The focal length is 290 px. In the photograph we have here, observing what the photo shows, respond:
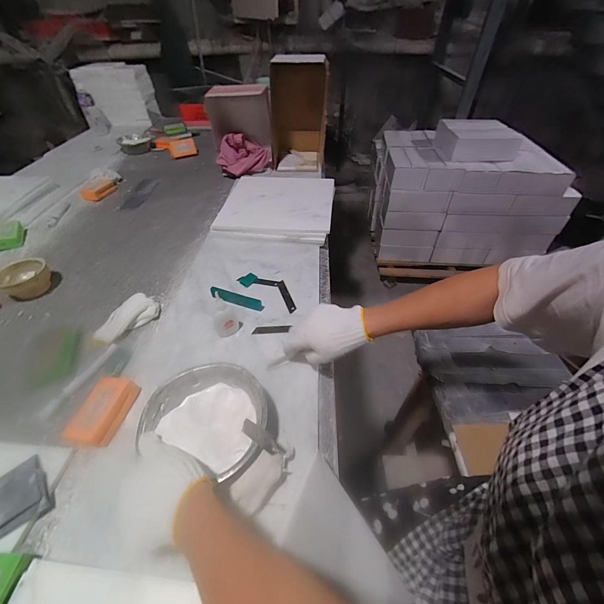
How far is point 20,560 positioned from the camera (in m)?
0.315

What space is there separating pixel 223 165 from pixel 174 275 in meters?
0.534

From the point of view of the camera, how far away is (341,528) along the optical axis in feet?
1.132

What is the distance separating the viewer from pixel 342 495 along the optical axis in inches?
14.47

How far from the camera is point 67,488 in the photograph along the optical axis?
15.07 inches

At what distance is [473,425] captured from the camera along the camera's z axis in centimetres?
55.0

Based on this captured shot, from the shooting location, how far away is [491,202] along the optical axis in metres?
1.501

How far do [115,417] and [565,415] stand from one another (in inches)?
20.53

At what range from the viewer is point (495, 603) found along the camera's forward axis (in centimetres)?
20.1

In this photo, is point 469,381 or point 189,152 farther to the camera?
point 189,152

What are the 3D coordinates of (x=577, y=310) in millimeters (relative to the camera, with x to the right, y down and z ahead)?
(264, 9, 280)

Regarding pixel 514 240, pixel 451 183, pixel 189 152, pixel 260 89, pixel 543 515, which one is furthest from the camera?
pixel 514 240

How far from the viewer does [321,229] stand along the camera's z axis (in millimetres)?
729

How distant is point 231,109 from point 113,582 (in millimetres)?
1146

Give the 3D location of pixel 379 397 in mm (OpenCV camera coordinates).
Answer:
(337, 413, 1266)

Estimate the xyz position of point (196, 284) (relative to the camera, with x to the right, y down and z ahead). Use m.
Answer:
(-0.231, -0.038, 0.640)

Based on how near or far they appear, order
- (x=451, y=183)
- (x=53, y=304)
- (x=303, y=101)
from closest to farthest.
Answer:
(x=53, y=304) → (x=303, y=101) → (x=451, y=183)

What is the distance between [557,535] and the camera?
0.165 metres

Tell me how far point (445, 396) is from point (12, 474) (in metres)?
0.704

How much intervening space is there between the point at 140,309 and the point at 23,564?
0.382 m

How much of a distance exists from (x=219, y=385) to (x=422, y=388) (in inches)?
18.92

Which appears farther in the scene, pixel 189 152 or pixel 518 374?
pixel 189 152
